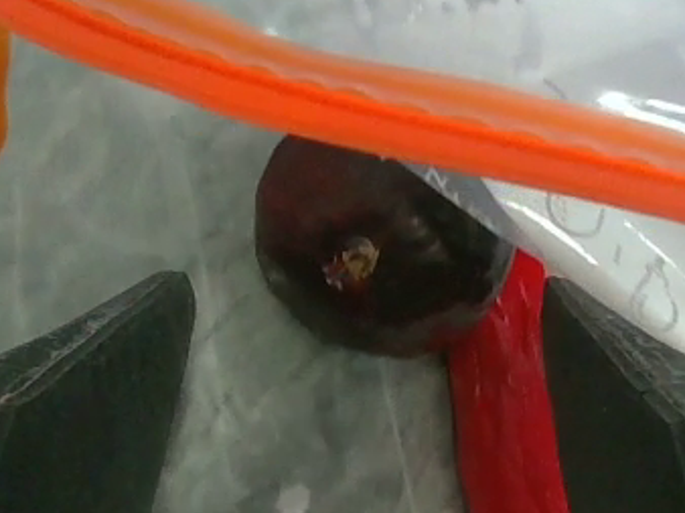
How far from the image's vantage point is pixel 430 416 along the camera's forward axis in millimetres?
181

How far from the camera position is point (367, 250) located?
140mm

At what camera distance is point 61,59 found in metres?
0.16

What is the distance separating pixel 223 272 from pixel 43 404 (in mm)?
73

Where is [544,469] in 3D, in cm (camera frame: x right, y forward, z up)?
(4.3, 16.7, -4.5)

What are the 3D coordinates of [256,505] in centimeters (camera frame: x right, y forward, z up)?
(-1.6, 15.5, -4.7)

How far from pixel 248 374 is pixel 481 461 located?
5.4cm

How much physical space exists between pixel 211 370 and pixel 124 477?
41 mm

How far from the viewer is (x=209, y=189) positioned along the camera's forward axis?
16.7cm

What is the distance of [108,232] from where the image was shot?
0.15 m

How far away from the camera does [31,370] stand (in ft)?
0.33

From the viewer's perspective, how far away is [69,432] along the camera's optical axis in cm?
10.0

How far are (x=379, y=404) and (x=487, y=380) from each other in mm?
24

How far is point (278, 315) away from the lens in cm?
16.8

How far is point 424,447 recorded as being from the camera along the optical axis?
0.18m

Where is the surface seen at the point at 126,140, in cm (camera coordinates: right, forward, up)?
(-4.3, 16.0, 2.3)
